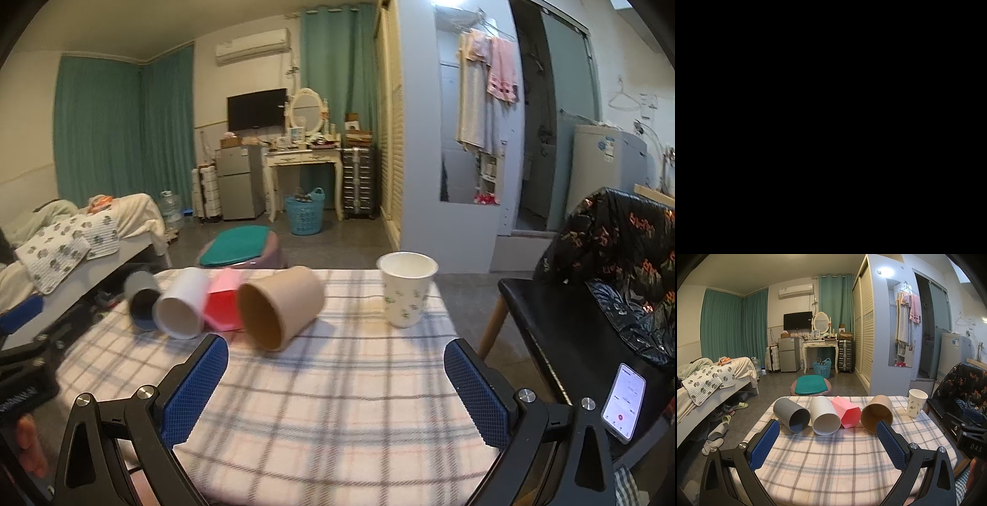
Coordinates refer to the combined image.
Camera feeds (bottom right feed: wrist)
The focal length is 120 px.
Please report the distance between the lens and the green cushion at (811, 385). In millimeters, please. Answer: The camera is 705 millimeters from the green cushion at (811, 385).
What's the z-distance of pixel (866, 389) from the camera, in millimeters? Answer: Its depth is about 1707 millimeters.
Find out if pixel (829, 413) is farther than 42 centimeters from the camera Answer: nope
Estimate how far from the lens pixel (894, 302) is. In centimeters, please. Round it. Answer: It's about 103 centimeters away.
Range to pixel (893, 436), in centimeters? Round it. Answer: Its depth is about 8 centimeters.
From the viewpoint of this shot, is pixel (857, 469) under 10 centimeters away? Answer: nope
